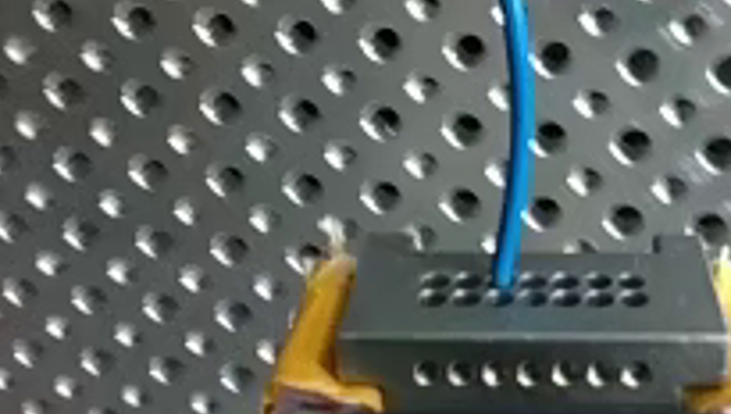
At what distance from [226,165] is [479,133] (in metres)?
0.065

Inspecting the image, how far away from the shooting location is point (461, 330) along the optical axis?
11.1 cm

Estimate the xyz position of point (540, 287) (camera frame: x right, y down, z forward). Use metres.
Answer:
(0.019, 0.009, 0.118)

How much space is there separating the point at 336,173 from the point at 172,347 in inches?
2.94

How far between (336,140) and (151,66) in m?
0.048

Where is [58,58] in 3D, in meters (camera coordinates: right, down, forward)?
(-0.074, -0.037, 0.275)

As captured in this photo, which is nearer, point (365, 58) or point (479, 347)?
point (479, 347)

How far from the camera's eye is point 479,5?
0.239 meters

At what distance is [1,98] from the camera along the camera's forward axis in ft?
0.939

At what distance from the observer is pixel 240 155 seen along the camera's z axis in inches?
10.77

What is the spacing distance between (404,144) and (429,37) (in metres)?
0.028

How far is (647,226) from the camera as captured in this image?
253 millimetres

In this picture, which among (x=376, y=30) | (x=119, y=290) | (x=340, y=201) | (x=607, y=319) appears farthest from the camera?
(x=119, y=290)

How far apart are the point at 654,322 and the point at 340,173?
0.164 m

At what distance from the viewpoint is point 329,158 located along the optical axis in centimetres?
26.8

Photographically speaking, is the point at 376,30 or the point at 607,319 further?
the point at 376,30

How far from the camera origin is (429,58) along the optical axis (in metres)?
0.249

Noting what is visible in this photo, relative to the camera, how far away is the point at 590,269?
11.8 cm

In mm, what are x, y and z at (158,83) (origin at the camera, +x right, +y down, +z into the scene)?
(-50, -30, 271)

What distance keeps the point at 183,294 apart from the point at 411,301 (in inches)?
7.42

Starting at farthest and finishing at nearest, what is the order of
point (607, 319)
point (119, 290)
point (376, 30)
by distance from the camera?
point (119, 290) > point (376, 30) > point (607, 319)

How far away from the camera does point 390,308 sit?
0.381ft

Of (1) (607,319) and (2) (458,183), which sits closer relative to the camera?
(1) (607,319)
